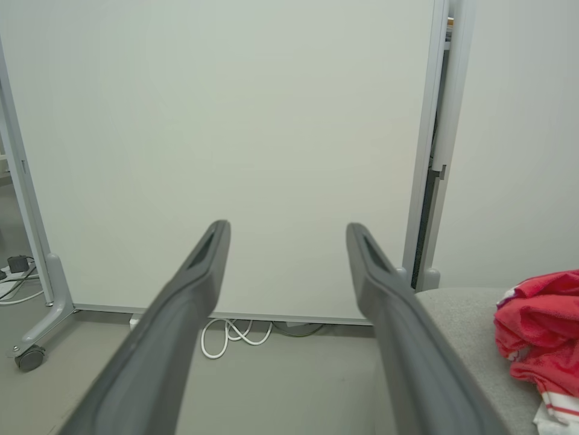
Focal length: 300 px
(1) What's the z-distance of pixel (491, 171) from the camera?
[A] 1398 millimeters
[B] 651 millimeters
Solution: B
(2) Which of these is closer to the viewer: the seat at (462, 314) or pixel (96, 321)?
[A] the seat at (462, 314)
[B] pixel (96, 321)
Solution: A
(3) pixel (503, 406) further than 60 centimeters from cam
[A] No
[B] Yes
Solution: A
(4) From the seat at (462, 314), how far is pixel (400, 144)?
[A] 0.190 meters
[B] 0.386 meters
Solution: B
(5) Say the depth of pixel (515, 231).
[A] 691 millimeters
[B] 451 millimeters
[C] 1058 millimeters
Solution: A
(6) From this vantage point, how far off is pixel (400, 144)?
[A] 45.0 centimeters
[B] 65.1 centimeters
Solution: B
